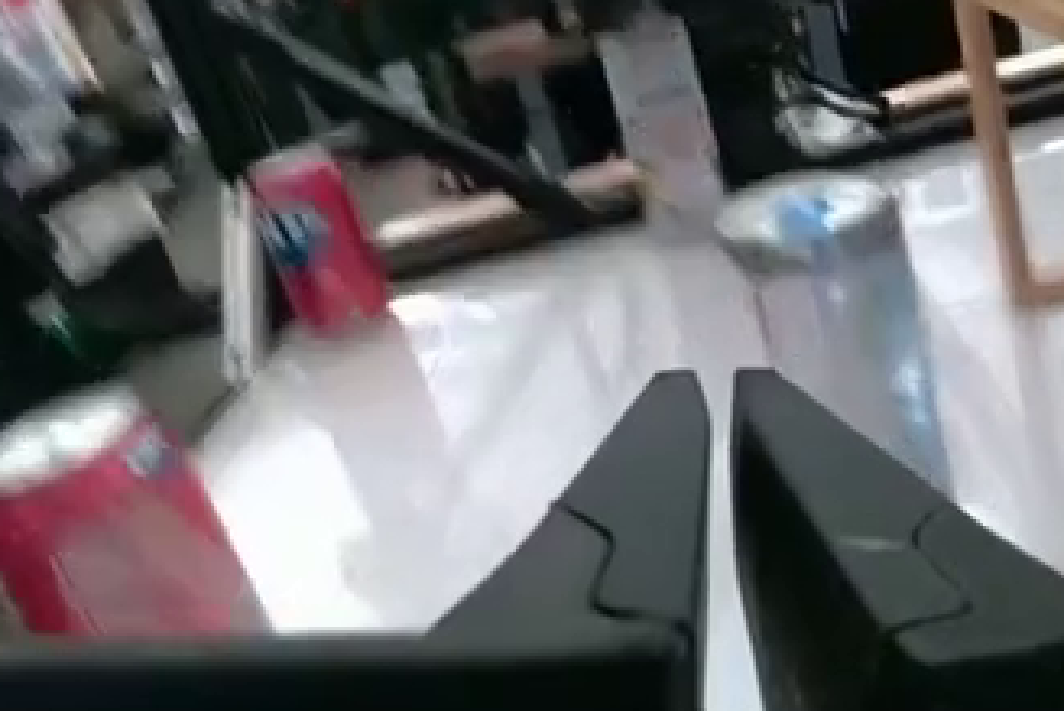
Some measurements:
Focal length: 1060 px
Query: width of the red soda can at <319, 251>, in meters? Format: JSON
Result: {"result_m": 0.065}
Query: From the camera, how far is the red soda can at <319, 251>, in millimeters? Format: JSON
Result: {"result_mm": 699}
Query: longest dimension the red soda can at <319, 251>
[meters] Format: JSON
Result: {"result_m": 0.120}
